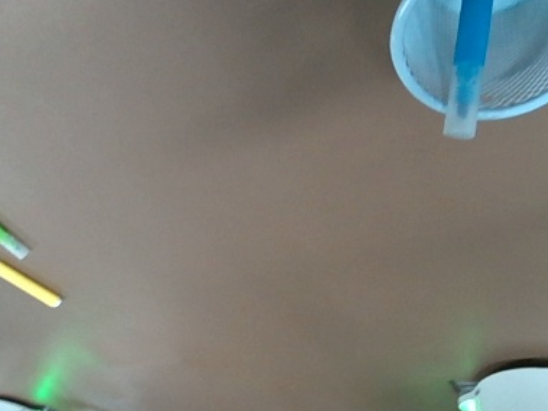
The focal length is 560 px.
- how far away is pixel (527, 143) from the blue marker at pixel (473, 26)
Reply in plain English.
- approx 0.161 m
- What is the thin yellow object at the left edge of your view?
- It looks like a yellow pen or marker, only partly in view.
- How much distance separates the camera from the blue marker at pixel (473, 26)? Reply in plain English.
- Roughly 0.279 m from the viewpoint.
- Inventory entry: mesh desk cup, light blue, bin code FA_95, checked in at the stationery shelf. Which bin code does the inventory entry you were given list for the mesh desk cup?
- FA_95
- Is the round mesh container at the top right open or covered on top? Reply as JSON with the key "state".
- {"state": "open"}
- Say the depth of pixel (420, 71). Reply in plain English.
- The depth is 0.288 m.
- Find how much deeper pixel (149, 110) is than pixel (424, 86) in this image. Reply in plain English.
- Estimated 0.178 m.
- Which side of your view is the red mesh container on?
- The right side, but it's light blue, not red.
